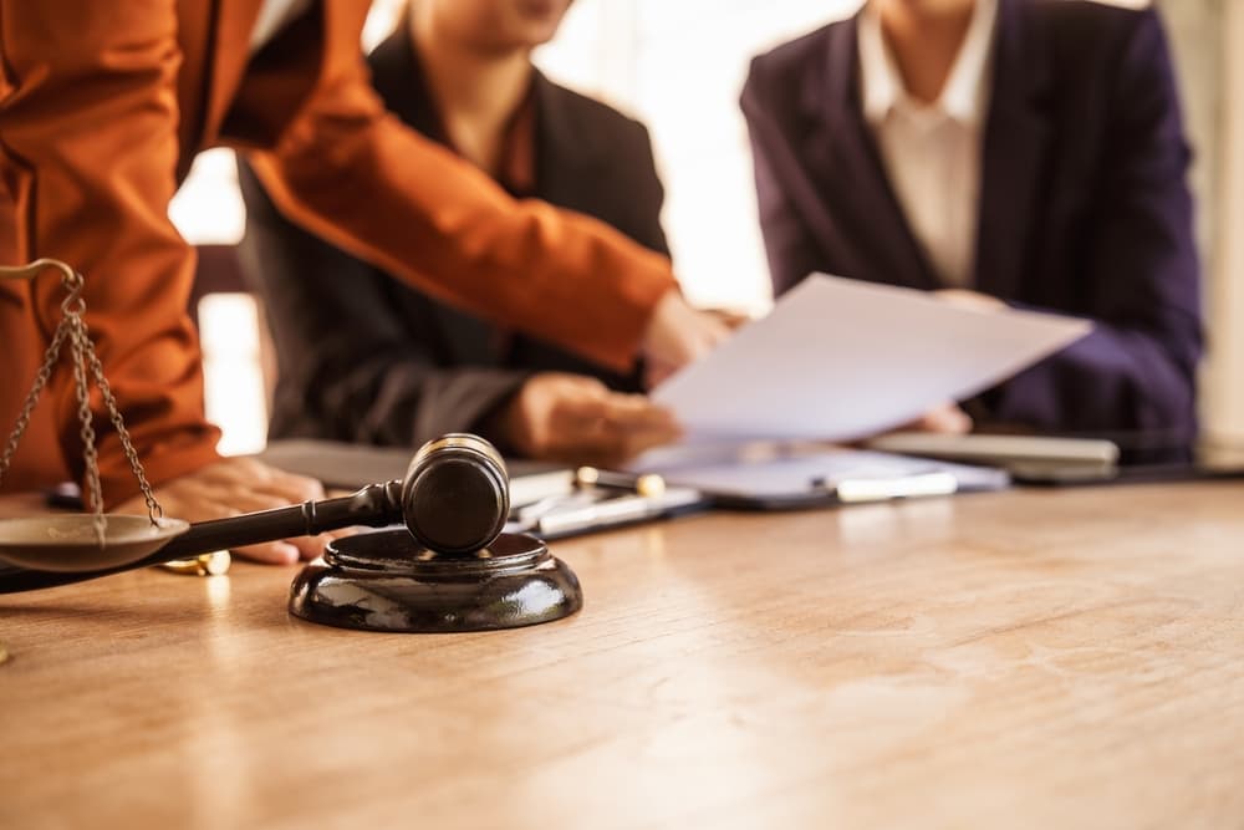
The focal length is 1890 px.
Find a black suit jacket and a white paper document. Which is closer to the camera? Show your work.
Black suit jacket: at (396, 325), depth ≈ 154.9 cm
White paper document: at (854, 361), depth ≈ 114.6 cm
Comparison: 114.6 < 154.9
Answer: white paper document
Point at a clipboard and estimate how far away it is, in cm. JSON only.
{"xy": [815, 475], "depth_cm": 115.0}
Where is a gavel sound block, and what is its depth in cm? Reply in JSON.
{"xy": [439, 558], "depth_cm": 79.5}
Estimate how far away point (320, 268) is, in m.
1.51
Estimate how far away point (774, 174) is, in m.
1.73
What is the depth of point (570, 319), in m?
1.32
